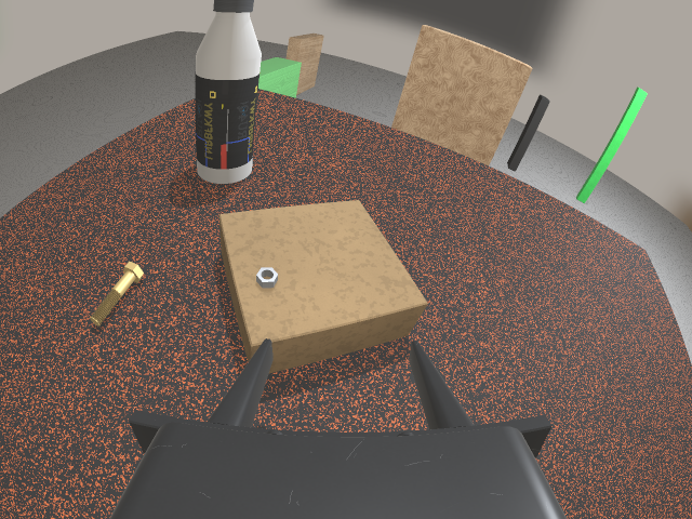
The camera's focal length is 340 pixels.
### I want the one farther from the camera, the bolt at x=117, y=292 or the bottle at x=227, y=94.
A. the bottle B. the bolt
A.

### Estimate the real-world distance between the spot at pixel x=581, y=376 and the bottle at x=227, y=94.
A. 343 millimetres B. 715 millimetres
A.

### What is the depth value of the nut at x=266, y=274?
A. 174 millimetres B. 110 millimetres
A.

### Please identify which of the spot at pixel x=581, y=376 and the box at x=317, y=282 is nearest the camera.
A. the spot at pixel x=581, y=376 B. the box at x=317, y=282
B.

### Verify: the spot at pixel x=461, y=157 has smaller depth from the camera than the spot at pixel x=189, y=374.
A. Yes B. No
B.

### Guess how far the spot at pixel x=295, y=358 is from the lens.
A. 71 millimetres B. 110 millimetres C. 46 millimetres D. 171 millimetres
D.

